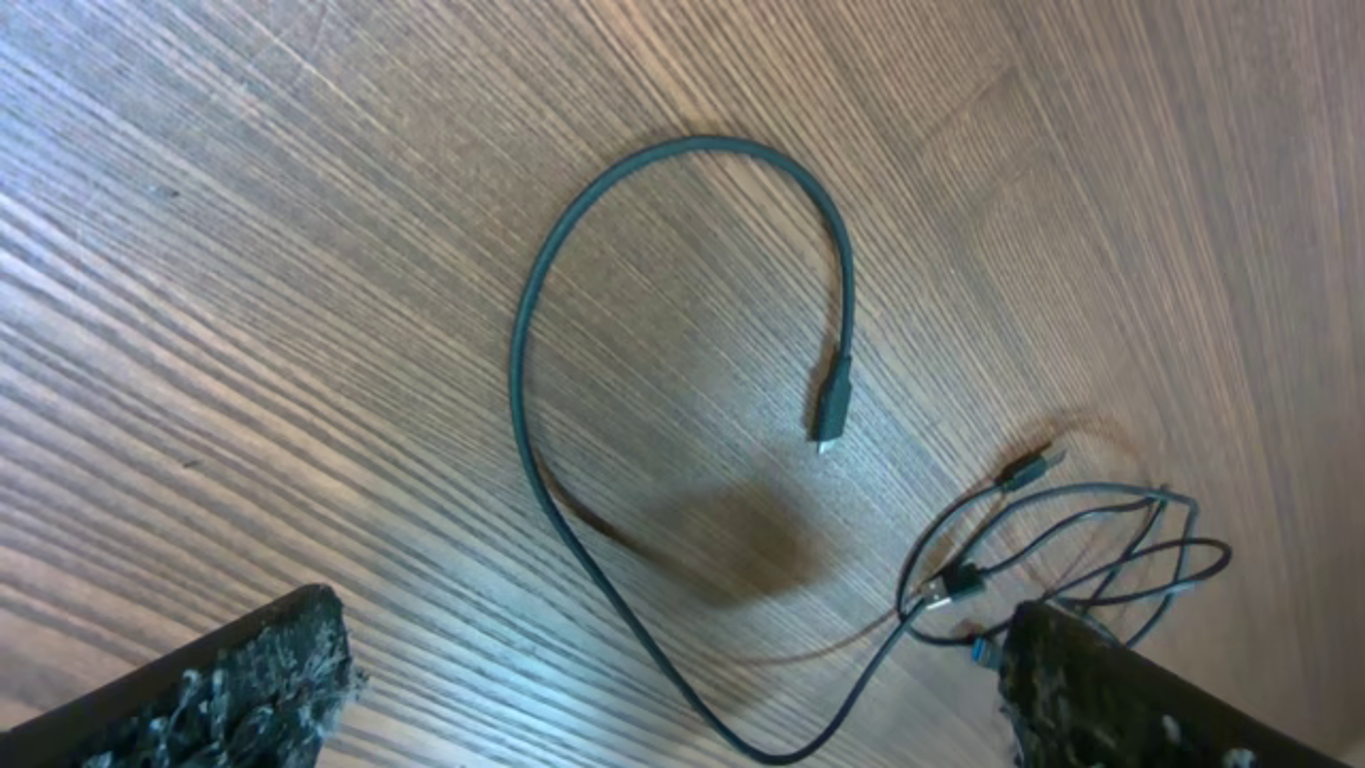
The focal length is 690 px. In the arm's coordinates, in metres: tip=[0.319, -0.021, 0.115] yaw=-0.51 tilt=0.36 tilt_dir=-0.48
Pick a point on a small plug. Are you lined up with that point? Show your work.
Small plug: at (837, 391)
Spot straight below the gripper: (528, 325)
Gap right in the image ≈ 0.109 m
Gap up in the image ≈ -0.039 m
Image right, in the arm's axes = (cos(yaw), sin(yaw)) = (cos(-0.51), sin(-0.51)) = (0.873, -0.488)
Image up, in the arm's axes = (-sin(yaw), cos(yaw)) = (0.488, 0.873)
Move = gap right · image right + gap up · image up = 0.109 · (0.873, -0.488) + (-0.039) · (0.488, 0.873) = (0.076, -0.087) m
Target = tip + move = (0.319, -0.021) + (0.076, -0.087) = (0.395, -0.108) m
Distance to move = √(0.076² + (-0.087)²) = 0.116 m
Lined up (within 0.02 m)? 0.116 ≥ 0.02, so no
